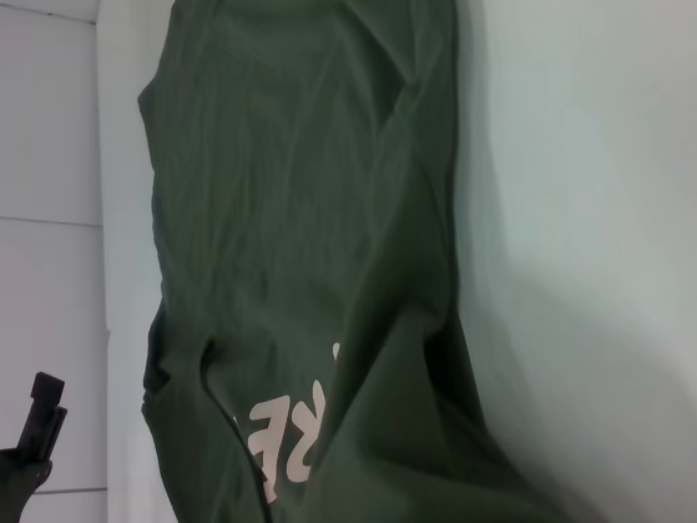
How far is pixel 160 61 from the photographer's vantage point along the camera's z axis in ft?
2.639

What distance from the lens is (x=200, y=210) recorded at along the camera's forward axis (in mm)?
621

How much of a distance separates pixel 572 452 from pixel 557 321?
3.9cm

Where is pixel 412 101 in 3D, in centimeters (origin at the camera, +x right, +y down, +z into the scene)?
(2.4, -5.9, 27.9)

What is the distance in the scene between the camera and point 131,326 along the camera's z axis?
893 millimetres

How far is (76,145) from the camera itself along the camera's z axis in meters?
1.190

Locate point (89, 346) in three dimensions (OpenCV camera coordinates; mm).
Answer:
(-358, 117, 1057)

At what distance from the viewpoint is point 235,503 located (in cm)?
47.0

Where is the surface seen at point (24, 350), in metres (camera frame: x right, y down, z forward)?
(-0.429, 0.117, 1.018)

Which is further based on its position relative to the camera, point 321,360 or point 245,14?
point 245,14

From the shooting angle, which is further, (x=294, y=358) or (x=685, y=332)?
(x=294, y=358)

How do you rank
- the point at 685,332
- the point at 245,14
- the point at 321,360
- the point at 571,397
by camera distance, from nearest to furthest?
the point at 685,332, the point at 571,397, the point at 321,360, the point at 245,14

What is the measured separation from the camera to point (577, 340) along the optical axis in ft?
0.741

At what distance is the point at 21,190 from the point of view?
112.0cm

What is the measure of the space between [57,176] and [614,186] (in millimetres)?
1073

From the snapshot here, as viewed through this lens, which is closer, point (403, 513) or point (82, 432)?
point (403, 513)

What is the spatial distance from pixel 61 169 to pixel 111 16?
242mm

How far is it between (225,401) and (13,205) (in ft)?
2.524

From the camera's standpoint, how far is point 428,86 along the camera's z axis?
0.279 metres

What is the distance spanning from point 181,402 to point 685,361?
0.419 metres

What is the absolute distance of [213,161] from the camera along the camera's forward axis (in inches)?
23.31

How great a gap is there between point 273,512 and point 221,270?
0.188 m

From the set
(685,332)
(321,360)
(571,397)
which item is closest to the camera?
(685,332)
